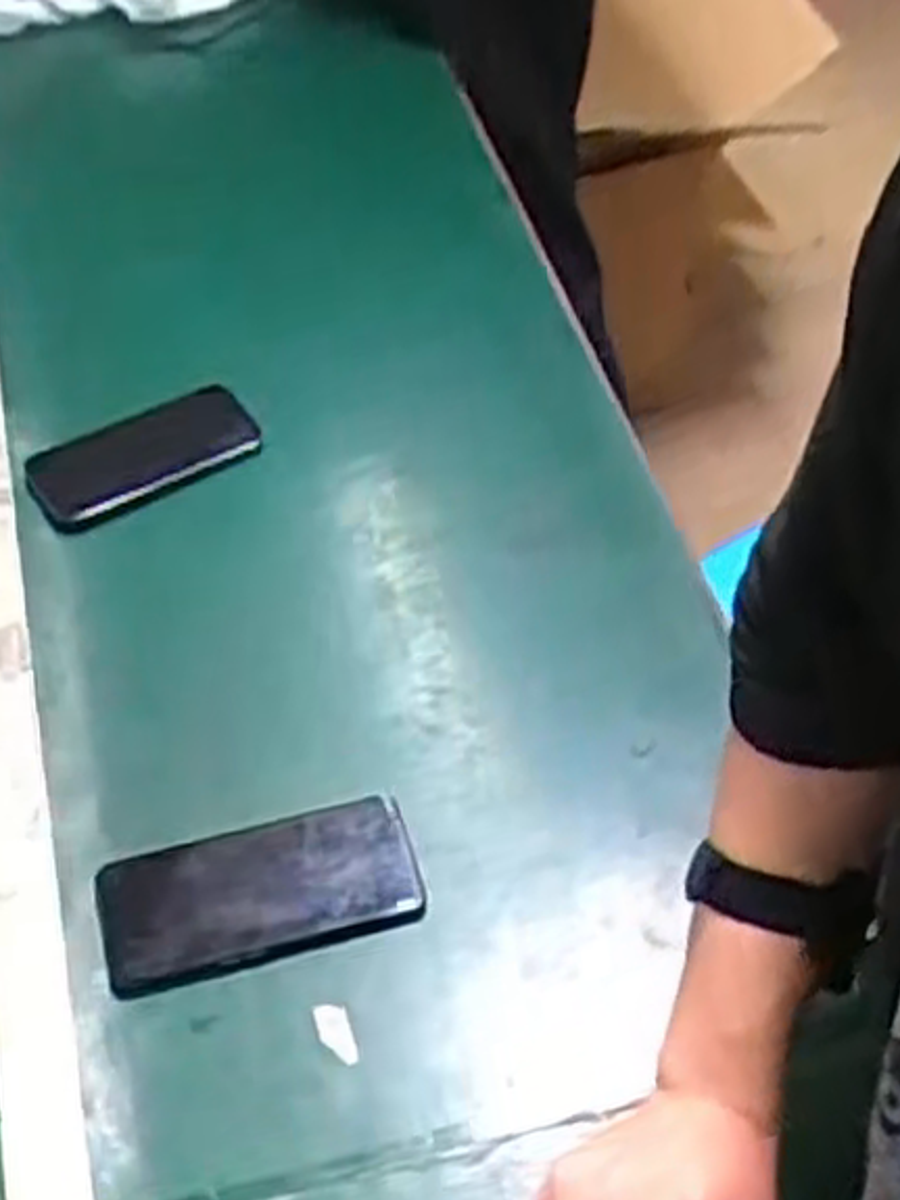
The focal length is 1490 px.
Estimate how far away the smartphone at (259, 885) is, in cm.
76.6
